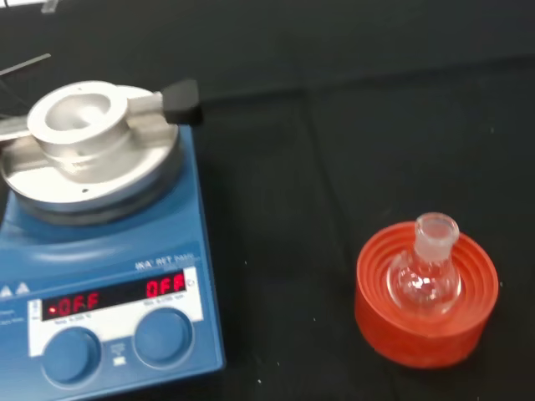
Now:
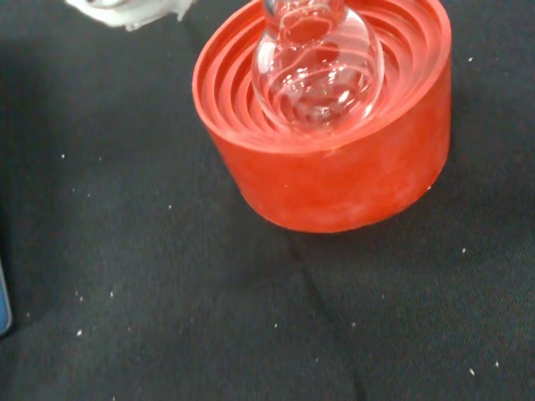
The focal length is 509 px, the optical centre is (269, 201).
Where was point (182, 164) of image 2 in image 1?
[322, 293]
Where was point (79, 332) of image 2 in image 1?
[259, 381]
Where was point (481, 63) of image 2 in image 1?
[507, 288]
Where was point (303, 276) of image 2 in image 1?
[390, 388]
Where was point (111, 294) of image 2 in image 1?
[278, 363]
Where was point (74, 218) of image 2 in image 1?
[254, 308]
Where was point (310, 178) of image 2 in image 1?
[413, 343]
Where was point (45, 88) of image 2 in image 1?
[231, 205]
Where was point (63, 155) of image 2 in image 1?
[245, 262]
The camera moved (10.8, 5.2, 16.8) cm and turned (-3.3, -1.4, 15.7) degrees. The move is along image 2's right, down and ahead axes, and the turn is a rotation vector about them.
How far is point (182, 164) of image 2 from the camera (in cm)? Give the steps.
In image 1: (322, 293)
Lens distortion: small
Corrected for the turn = (322, 293) rotated by (3.3, 1.4, -15.7) degrees = (353, 244)
Disparity in x = 353 - 182 = 171 px
Pixels from centre = 353 - 269 = 84 px
Depth = (focal length · move right - pixels from centre · move ahead) / disparity = (509 · 10.8 - 84 · 16.8) / 171 = (5497.2 - 1411.2) / 171 = 4086 / 171 = 23.9 cm
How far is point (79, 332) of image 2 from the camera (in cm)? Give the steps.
In image 1: (259, 381)
Lens distortion: small
Corrected for the turn = (259, 381) rotated by (3.3, 1.4, -15.7) degrees = (316, 344)
Disparity in x = 316 - 79 = 237 px
Pixels from centre = 316 - 269 = 47 px
Depth = (focal length · move right - pixels from centre · move ahead) / disparity = (509 · 10.8 - 47 · 16.8) / 237 = (5497.2 - 789.6) / 237 = 4707.6 / 237 = 19.9 cm
